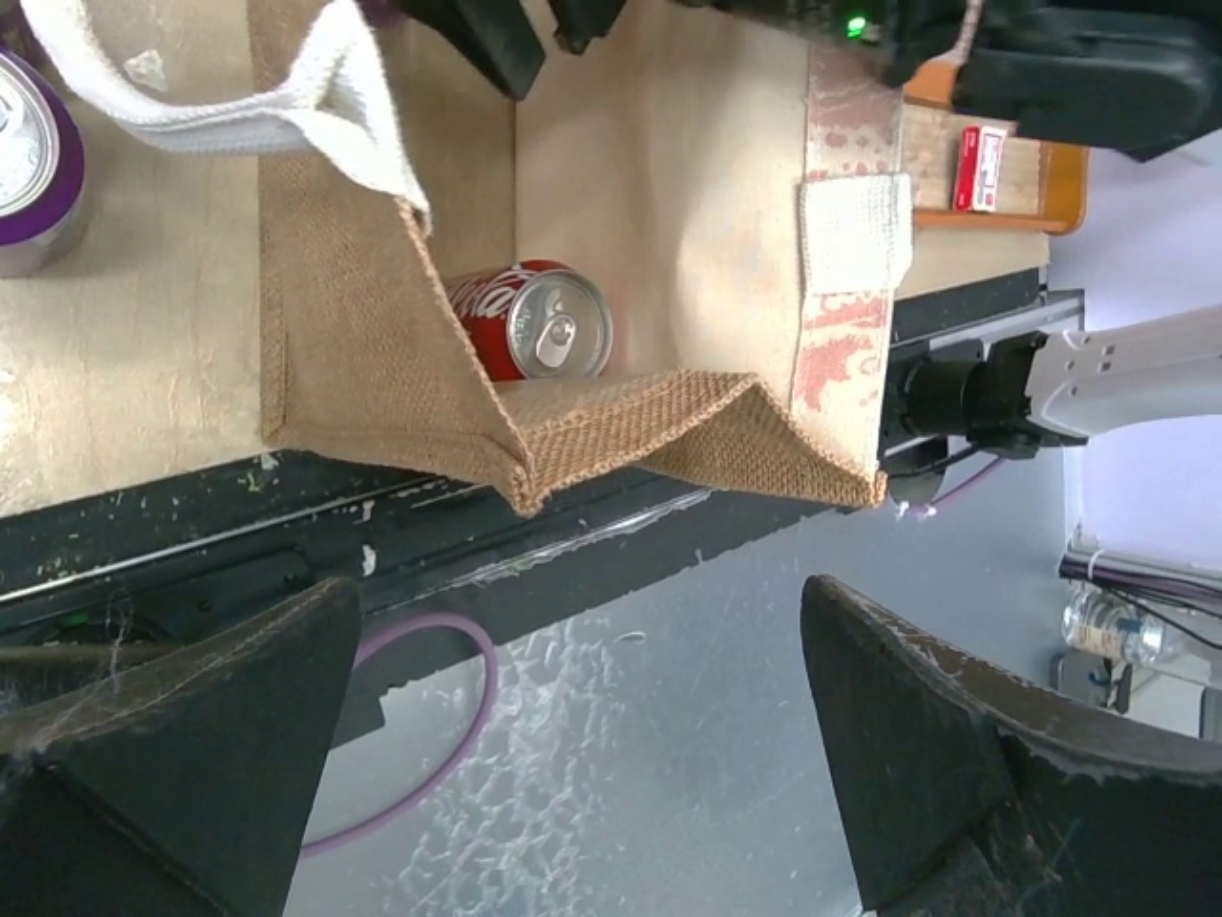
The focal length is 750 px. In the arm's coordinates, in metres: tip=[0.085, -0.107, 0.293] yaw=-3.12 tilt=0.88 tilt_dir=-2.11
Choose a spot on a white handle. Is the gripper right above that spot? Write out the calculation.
White handle: at (337, 71)
Spot straight below the gripper: (298, 456)
Offset right in the image ≈ -0.035 m (as if seen from straight overhead; perspective puts the point's pixel right of the landing spot)
Offset up in the image ≈ 0.102 m
Image right, in the arm's axes = (cos(yaw), sin(yaw)) = (cos(-3.12), sin(-3.12)) = (-1.000, -0.022)
Image up, in the arm's axes = (-sin(yaw), cos(yaw)) = (0.022, -1.000)
Move = offset right × image right + offset up × image up = -0.035 × (-1.000, -0.022) + 0.102 × (0.022, -1.000) = (0.037, -0.101) m
Goal = tip + move = (0.085, -0.107) + (0.037, -0.101) = (0.122, -0.208) m
Length of the move = √(0.037² + (-0.101)²) = 0.108 m
Lined up (within 0.02 m)? 0.108 ≥ 0.02, so no
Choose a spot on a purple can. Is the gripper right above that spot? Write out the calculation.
Purple can: at (41, 138)
Spot straight below the gripper: (298, 456)
Offset right in the image ≈ -0.091 m
Offset up in the image ≈ 0.115 m
Image right, in the arm's axes = (cos(yaw), sin(yaw)) = (cos(-3.12), sin(-3.12)) = (-1.000, -0.022)
Image up, in the arm's axes = (-sin(yaw), cos(yaw)) = (0.022, -1.000)
Move = offset right × image right + offset up × image up = -0.091 × (-1.000, -0.022) + 0.115 × (0.022, -1.000) = (0.094, -0.113) m
Goal = tip + move = (0.085, -0.107) + (0.094, -0.113) = (0.179, -0.220) m
Length of the move = √(0.094² + (-0.113)²) = 0.147 m
Lined up (within 0.02 m)? 0.147 ≥ 0.02, so no
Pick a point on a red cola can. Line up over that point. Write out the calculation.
Red cola can: at (537, 319)
Spot straight below the gripper: (298, 456)
Offset right in the image ≈ 0.079 m
Offset up in the image ≈ 0.066 m
Image right, in the arm's axes = (cos(yaw), sin(yaw)) = (cos(-3.12), sin(-3.12)) = (-1.000, -0.022)
Image up, in the arm's axes = (-sin(yaw), cos(yaw)) = (0.022, -1.000)
Move = offset right × image right + offset up × image up = 0.079 × (-1.000, -0.022) + 0.066 × (0.022, -1.000) = (-0.078, -0.068) m
Goal = tip + move = (0.085, -0.107) + (-0.078, -0.068) = (0.007, -0.175) m
Length of the move = √((-0.078)² + (-0.068)²) = 0.103 m
Lined up before the move (within 0.02 m)? 0.103 ≥ 0.02, so no
